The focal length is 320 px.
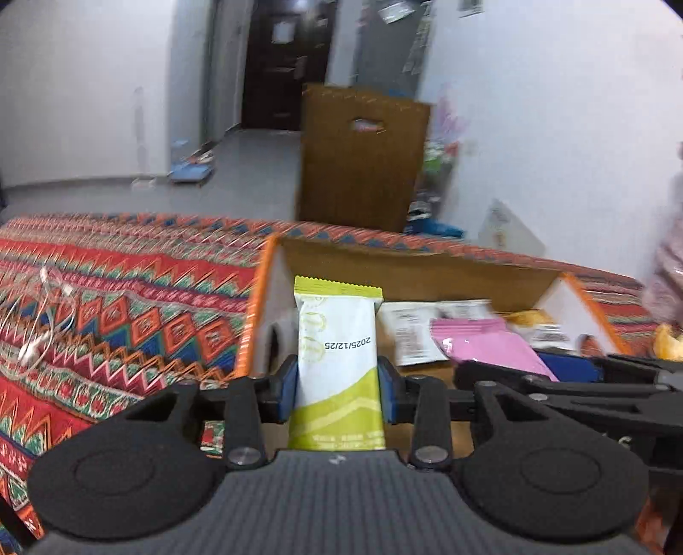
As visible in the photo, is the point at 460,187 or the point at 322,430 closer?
the point at 322,430

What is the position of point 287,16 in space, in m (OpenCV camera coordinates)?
(-0.674, -3.506, 3.052)

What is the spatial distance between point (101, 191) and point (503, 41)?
2974mm

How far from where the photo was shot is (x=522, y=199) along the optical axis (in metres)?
1.103

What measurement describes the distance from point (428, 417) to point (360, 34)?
114.23 inches

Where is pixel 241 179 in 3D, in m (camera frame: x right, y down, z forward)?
(-0.816, -0.881, 2.491)

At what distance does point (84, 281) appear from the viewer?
269 mm

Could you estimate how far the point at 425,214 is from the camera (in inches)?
73.93

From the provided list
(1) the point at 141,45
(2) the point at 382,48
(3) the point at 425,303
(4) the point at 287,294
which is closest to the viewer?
(4) the point at 287,294

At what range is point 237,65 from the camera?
3361 millimetres

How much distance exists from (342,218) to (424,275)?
0.751 meters

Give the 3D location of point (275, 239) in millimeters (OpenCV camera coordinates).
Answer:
(-52, -37, 258)

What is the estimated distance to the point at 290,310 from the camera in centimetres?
26.6

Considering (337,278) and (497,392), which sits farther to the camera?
(337,278)

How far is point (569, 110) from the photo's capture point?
0.778 m

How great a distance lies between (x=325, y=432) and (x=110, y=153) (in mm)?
2908

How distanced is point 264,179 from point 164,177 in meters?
0.856

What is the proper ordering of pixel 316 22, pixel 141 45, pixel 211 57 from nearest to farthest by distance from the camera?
pixel 141 45, pixel 211 57, pixel 316 22

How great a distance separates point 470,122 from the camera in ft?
4.983

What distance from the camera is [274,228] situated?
0.411m

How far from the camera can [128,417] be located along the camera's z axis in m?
0.068

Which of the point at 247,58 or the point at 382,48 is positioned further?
the point at 247,58

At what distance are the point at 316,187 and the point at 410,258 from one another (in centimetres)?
73.6
